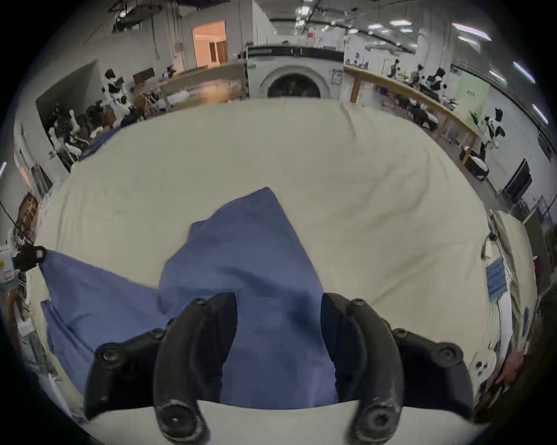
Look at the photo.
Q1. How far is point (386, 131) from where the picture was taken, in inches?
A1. I'd estimate 16 inches.

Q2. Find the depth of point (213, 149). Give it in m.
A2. Depth: 0.32 metres.

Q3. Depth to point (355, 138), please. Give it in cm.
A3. Around 35 centimetres.

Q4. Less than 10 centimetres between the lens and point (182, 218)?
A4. no

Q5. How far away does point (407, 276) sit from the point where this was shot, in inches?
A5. Estimated at 7 inches.

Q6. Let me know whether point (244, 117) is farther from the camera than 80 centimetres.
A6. no

